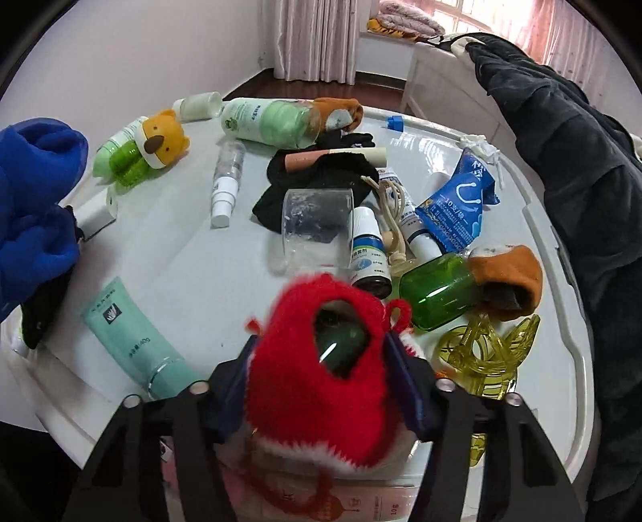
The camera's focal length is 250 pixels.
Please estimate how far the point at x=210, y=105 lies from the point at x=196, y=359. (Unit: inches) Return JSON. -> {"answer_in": 12.0}
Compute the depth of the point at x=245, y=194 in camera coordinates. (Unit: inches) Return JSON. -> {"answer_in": 7.2}
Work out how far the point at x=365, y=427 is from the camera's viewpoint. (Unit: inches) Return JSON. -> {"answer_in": 3.4}
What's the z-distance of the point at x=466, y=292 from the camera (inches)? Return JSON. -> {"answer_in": 4.9}
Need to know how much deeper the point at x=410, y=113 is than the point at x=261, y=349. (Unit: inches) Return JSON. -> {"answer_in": 33.7}
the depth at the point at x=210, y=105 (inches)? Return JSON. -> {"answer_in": 9.4}
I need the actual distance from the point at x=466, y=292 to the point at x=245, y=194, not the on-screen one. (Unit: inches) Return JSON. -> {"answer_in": 6.8}
